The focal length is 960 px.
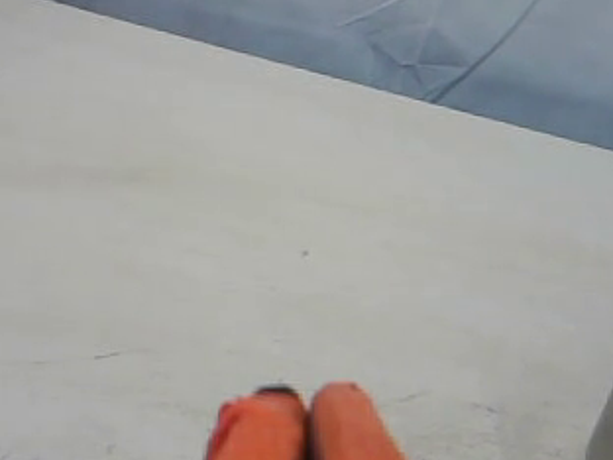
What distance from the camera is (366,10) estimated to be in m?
0.737

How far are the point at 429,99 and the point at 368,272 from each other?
0.317m

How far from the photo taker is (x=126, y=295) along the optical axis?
16.69 inches

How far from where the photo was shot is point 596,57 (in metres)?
0.758

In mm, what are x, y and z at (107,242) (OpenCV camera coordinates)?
(-93, 6, 452)

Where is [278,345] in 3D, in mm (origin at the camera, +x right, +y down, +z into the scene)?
(-13, 50, 426)

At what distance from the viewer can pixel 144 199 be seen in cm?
49.2

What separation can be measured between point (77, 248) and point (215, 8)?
340mm

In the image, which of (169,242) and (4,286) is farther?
(169,242)

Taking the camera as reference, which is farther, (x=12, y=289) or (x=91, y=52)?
(x=91, y=52)

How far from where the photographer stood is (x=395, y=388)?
42.5 cm

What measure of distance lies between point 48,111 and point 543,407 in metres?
0.308

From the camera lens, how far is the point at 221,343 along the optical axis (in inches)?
16.39

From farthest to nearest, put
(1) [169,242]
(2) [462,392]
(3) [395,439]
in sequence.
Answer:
(1) [169,242] > (2) [462,392] > (3) [395,439]

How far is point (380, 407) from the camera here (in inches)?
16.17

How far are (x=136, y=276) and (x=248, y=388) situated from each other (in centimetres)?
8.0

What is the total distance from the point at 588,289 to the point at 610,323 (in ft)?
0.096

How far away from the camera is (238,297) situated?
44.6 cm

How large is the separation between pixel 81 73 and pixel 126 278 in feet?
0.669

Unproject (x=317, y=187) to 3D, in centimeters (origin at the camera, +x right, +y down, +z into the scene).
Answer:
(0.6, -2.4, 55.4)

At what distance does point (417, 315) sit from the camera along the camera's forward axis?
47.6cm

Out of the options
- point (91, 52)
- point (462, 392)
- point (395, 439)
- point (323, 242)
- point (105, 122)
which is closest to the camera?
point (395, 439)
